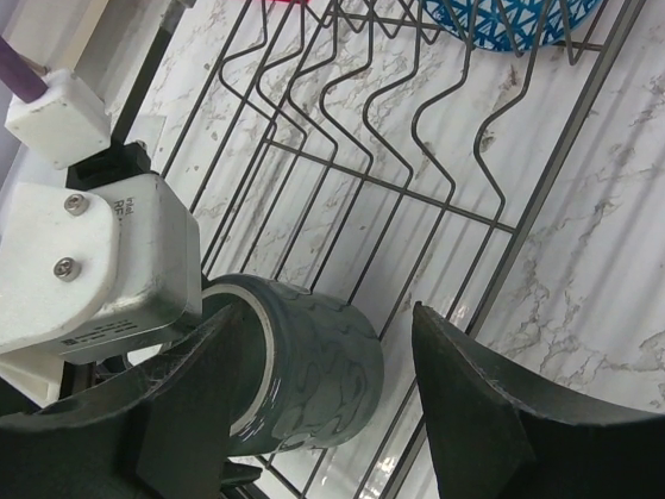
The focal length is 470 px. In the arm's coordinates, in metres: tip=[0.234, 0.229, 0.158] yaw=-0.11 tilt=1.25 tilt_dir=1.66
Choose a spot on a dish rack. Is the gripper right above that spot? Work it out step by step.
Dish rack: pixel (326, 167)
Where the gripper would land: (459, 357)
Gap right in the picture ≈ -0.084 m
Gap up in the picture ≈ 0.144 m
Picture right, in the arm's axes = (cos(yaw), sin(yaw)) = (cos(-0.11), sin(-0.11)) = (0.994, -0.110)
Picture up, in the arm's axes = (-sin(yaw), cos(yaw)) = (0.110, 0.994)
Move = gap right × picture right + gap up × picture up = -0.084 × (0.994, -0.110) + 0.144 × (0.110, 0.994) = (-0.068, 0.152) m
Goal = tip + move = (0.234, 0.229) + (-0.068, 0.152) = (0.166, 0.381) m
Length of the move = √((-0.068)² + 0.152²) = 0.167 m
Lined up (within 0.02 m)? 0.167 ≥ 0.02, so no
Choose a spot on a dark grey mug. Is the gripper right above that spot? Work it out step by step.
Dark grey mug: pixel (309, 387)
Where the gripper would land: (459, 357)
Gap right in the picture ≈ -0.044 m
Gap up in the picture ≈ -0.019 m
Picture right, in the arm's axes = (cos(yaw), sin(yaw)) = (cos(-0.11), sin(-0.11)) = (0.994, -0.110)
Picture up, in the arm's axes = (-sin(yaw), cos(yaw)) = (0.110, 0.994)
Move = gap right × picture right + gap up × picture up = -0.044 × (0.994, -0.110) + (-0.019) × (0.110, 0.994) = (-0.046, -0.014) m
Goal = tip + move = (0.234, 0.229) + (-0.046, -0.014) = (0.188, 0.215) m
Length of the move = √((-0.046)² + (-0.014)²) = 0.048 m
Lined up (within 0.02 m)? 0.048 ≥ 0.02, so no
